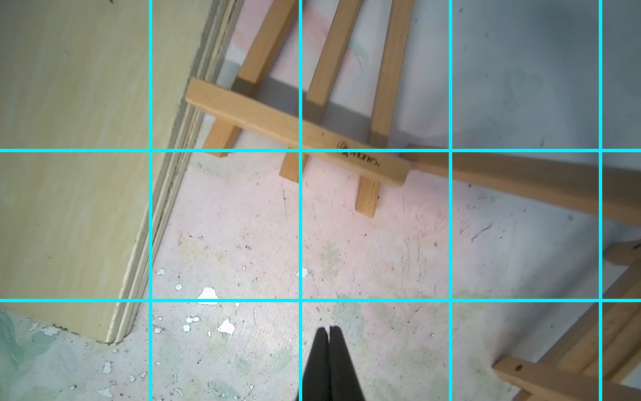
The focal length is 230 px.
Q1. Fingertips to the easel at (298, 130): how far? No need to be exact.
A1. Roughly 6 inches

